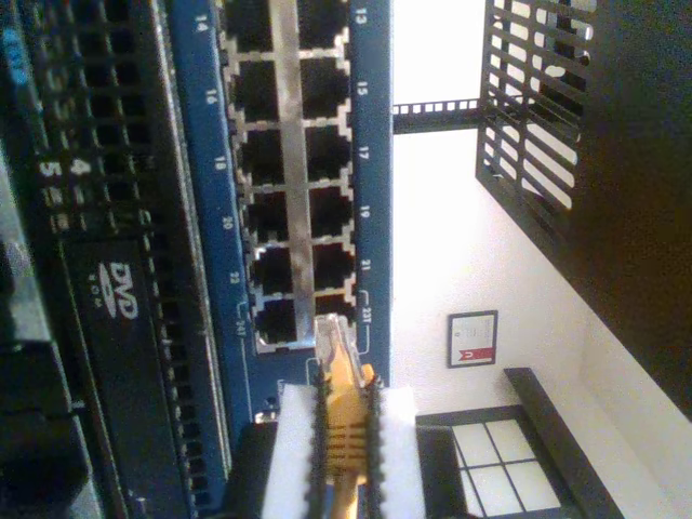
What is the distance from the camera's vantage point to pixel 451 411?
19.454 feet

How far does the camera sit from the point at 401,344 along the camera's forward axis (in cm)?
536.9

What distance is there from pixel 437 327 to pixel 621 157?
502.4 cm

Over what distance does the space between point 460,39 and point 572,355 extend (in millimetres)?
3689

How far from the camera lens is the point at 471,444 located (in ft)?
17.20

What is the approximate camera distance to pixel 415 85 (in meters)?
2.95

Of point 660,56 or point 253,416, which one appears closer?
point 253,416

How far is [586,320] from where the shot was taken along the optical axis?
5.52 meters

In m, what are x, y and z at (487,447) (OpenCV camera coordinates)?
(1.047, 1.492, 5.207)

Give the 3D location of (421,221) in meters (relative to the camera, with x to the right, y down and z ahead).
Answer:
(0.476, -0.258, 4.660)

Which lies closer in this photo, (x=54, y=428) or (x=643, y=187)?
(x=54, y=428)

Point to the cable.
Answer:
[343,426]

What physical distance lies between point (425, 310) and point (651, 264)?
4892 mm

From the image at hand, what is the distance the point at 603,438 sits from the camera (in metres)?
4.99

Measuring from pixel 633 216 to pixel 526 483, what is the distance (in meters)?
4.89

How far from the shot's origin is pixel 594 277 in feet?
1.28

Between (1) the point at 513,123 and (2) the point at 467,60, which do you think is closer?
(1) the point at 513,123

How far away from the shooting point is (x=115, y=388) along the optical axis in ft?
0.50

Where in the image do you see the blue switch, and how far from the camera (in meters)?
(204, 161), 0.141 meters
